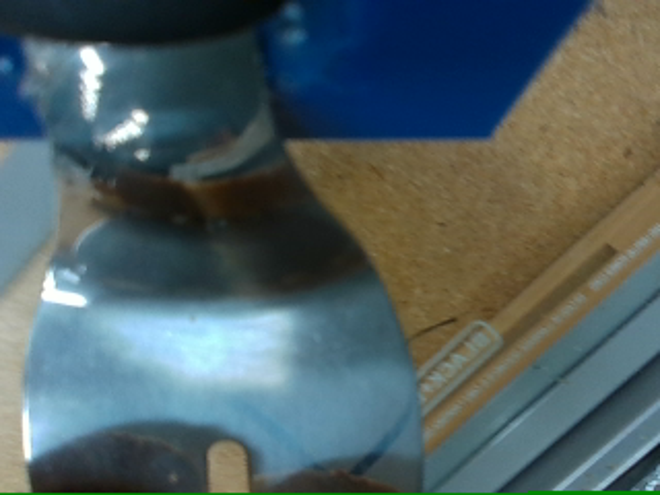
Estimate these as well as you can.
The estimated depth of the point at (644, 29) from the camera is 22.7 cm.
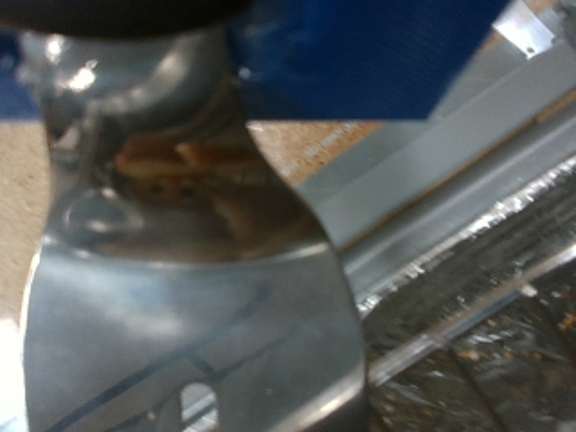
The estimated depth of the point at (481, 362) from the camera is 17.2 cm.
